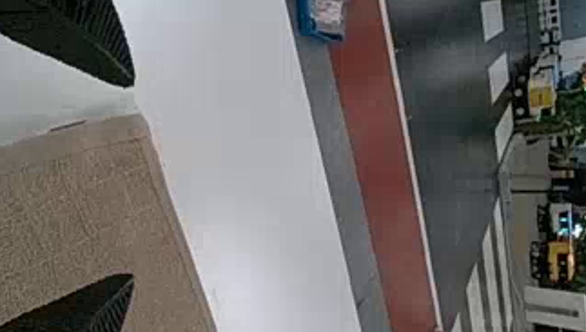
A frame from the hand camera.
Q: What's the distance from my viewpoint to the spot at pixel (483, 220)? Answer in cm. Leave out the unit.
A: 514.3
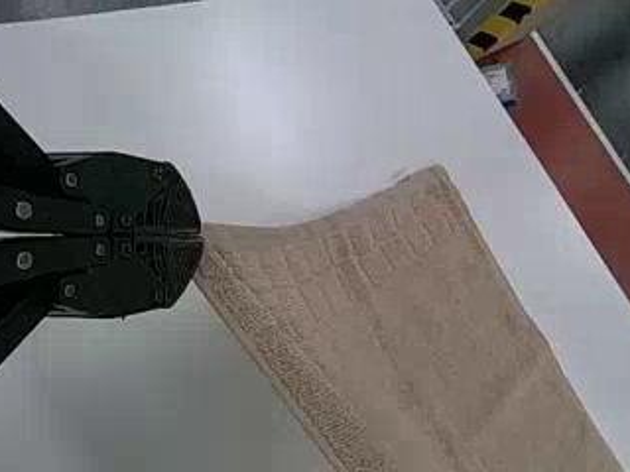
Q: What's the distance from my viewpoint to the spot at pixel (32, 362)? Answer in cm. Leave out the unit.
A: 25.1
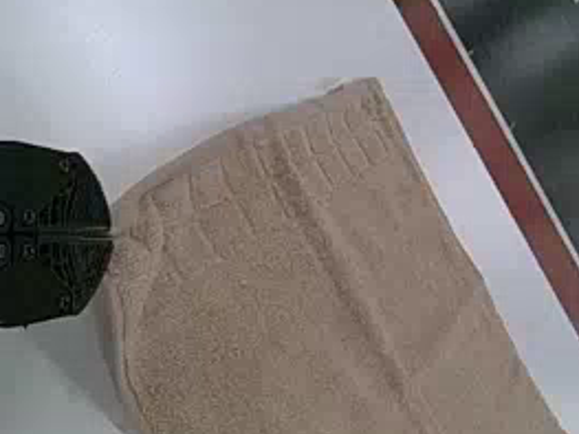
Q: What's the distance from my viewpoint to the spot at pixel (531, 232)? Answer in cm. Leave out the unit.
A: 270.2
